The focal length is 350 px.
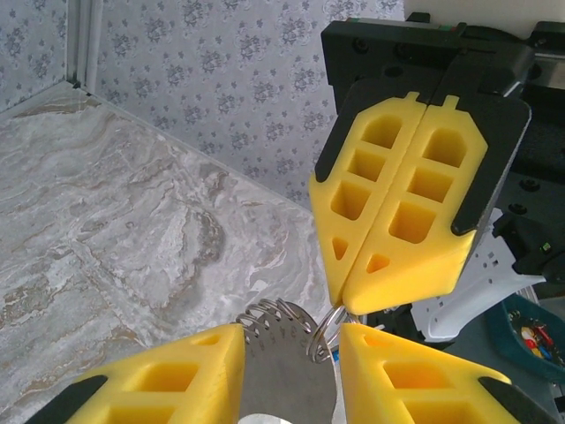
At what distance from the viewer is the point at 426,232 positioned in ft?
0.323

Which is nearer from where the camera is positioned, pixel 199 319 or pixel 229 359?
pixel 229 359

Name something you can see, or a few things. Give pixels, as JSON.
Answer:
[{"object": "serrated metal blade", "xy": [283, 352]}]

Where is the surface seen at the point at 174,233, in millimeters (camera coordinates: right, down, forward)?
(-190, 36, 585)

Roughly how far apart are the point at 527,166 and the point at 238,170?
0.740 m

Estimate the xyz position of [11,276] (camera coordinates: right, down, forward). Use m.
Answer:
(-0.350, 0.081, 0.435)

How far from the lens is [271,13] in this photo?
1.959ft

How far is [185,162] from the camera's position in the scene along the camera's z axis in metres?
0.702

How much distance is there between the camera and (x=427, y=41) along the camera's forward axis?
4.36 inches

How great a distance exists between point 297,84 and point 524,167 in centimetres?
59.4

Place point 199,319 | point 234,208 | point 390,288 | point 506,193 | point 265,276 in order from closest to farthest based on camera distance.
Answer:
point 390,288
point 506,193
point 199,319
point 265,276
point 234,208

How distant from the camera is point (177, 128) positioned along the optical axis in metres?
0.790

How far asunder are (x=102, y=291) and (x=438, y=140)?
494 mm

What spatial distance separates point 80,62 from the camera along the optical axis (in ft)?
2.314

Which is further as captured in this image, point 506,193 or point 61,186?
point 61,186

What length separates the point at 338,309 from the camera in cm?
10.2

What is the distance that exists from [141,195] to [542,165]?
23.29 inches

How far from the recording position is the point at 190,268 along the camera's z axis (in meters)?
0.559
